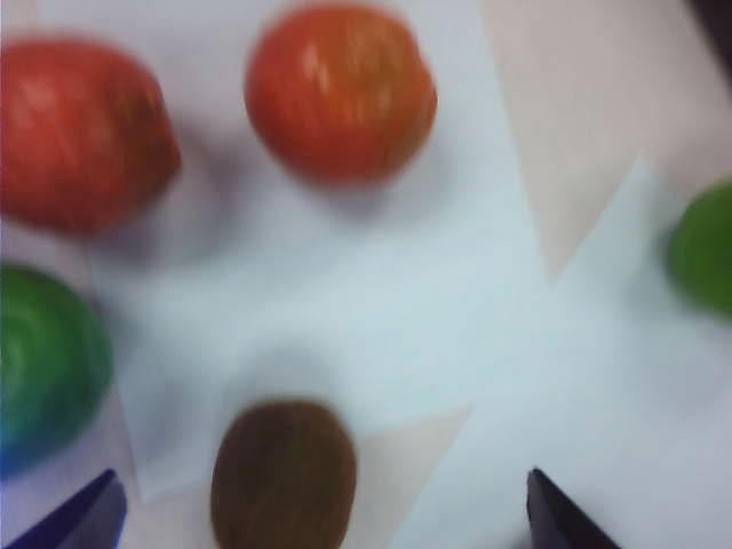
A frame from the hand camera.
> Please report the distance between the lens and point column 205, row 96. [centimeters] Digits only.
24.6
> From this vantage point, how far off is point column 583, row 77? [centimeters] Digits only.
28.7
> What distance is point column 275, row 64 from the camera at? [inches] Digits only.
7.7
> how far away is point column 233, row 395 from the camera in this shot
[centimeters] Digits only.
23.7
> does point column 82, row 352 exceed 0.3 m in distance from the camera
No.
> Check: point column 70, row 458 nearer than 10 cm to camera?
No.
